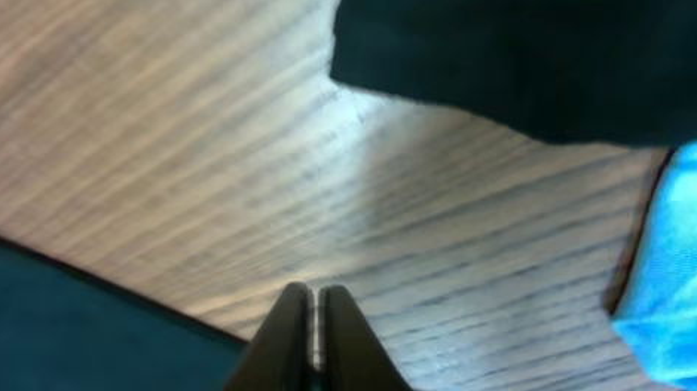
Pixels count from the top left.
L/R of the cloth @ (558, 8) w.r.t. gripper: Right
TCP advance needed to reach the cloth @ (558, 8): 2 in
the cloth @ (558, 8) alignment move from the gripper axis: 3 in to the right, then 2 in up
